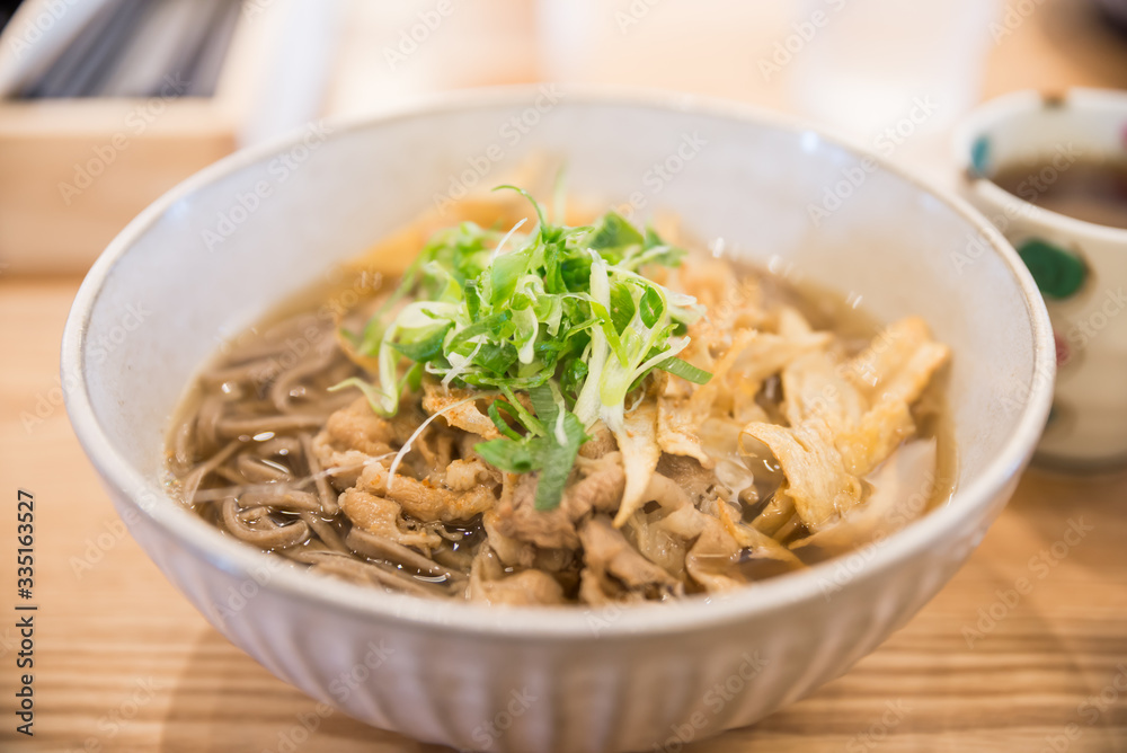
proximity winner the noodle soup vs point (934, 251)	The noodle soup
the cooked meat slice at (426, 496) camera range	22.4 cm
depth reading for the scallion garnish	22.7 cm
